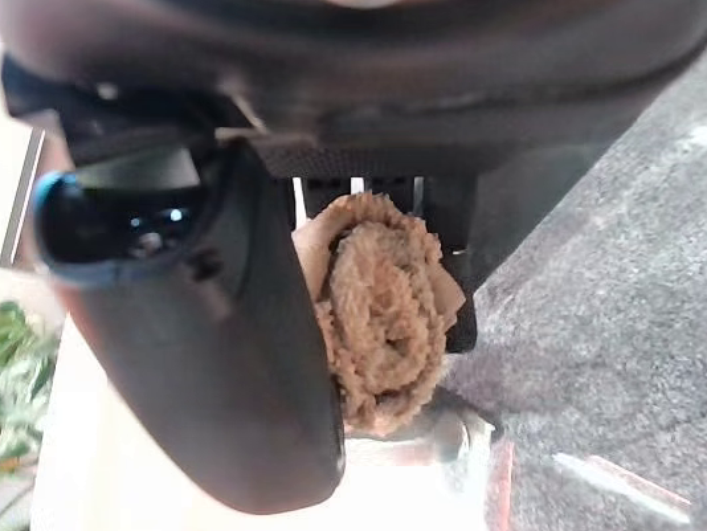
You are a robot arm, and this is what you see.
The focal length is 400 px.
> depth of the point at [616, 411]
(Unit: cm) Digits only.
42.5
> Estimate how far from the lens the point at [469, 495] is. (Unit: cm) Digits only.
49.9
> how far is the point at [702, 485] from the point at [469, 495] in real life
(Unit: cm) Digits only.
24.4
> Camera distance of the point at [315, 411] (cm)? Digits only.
8.0
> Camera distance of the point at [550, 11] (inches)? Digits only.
1.7
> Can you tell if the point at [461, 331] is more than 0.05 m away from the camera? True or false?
True.
